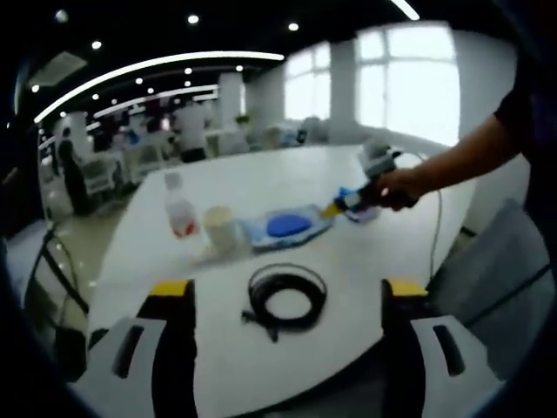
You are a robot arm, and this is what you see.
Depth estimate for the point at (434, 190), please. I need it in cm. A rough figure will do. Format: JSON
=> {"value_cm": 24}
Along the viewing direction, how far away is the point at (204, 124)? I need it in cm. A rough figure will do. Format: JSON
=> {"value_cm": 238}
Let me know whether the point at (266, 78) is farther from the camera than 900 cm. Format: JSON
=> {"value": false}
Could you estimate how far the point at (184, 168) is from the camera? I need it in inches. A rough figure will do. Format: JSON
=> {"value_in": 37}
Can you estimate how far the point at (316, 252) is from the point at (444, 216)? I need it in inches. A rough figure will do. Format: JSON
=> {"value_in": 19}
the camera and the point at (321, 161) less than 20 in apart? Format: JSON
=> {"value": false}
